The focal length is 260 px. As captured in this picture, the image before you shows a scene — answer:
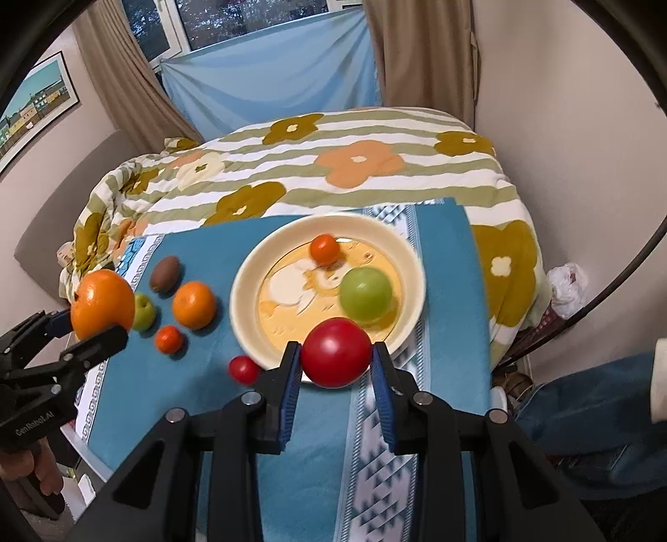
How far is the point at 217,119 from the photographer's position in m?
1.258

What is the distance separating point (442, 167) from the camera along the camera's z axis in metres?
0.663

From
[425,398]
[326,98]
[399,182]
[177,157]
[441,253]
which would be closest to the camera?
[425,398]

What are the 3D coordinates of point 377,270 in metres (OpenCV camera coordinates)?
(0.038, -0.013, 0.228)

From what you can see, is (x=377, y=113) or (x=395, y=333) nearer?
(x=395, y=333)

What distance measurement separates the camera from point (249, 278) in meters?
0.281

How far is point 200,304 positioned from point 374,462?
0.241 metres

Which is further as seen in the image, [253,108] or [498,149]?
[253,108]

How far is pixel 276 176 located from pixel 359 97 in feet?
2.951

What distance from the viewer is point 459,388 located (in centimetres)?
19.7

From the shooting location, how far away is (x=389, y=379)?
85 millimetres

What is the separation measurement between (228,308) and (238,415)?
0.253m

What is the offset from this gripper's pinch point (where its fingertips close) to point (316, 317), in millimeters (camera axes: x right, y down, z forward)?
(-20, -3, 134)

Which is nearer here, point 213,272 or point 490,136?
point 213,272

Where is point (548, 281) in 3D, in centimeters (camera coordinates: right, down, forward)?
(55.6, -1.0, 49.2)

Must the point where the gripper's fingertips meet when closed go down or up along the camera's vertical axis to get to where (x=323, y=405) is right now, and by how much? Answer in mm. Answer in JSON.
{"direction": "down", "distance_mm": 73}

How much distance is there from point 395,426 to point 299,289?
0.231m

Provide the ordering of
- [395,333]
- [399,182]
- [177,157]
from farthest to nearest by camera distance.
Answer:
[177,157]
[399,182]
[395,333]

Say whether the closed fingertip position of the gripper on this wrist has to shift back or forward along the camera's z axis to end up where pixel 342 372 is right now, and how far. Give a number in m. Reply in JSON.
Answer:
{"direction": "back", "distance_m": 0.023}

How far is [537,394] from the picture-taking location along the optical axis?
13.91 inches

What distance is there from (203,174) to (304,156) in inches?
17.95

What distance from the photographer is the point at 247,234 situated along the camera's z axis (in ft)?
1.202

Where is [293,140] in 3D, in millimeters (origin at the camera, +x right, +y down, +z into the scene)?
(-165, -588, 917)

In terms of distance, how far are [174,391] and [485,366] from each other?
1.096 ft

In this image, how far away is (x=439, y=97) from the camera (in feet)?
3.320

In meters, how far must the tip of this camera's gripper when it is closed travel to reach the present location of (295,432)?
0.130

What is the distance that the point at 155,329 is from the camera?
0.298 metres
